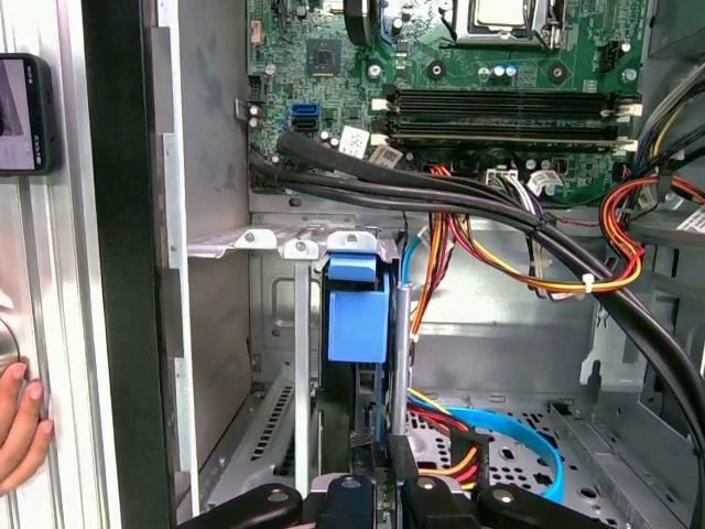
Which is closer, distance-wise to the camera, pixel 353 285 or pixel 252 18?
pixel 353 285

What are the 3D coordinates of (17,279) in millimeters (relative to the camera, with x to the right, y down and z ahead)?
(-258, 7, 331)

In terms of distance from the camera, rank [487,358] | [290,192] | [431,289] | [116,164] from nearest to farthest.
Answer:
[116,164], [431,289], [290,192], [487,358]

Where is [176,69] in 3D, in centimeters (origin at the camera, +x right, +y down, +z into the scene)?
(-5.6, -6.3, 13.7)

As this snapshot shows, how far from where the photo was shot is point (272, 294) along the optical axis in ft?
1.036

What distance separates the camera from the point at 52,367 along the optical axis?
0.342 metres

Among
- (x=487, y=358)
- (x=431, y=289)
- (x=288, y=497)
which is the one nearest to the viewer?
(x=288, y=497)

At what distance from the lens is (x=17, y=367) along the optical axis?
13.19 inches

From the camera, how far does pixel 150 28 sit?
13.3 centimetres

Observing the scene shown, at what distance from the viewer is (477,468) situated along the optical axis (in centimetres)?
16.9

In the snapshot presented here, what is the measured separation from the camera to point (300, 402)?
0.168 m

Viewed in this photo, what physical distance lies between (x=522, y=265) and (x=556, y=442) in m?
0.118

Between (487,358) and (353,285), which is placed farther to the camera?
(487,358)

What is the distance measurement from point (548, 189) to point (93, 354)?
0.354m

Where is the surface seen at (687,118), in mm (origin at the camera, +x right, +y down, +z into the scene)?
(213, -96, 273)

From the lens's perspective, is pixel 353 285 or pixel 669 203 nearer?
pixel 353 285

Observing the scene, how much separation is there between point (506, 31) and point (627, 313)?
0.178m

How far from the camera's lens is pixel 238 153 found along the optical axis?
0.273 metres

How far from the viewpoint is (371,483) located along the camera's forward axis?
110 mm

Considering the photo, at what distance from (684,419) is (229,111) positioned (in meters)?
0.277

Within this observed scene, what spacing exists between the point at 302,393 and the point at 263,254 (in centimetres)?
16.2

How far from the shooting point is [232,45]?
0.257 meters

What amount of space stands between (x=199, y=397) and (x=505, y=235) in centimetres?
22.1
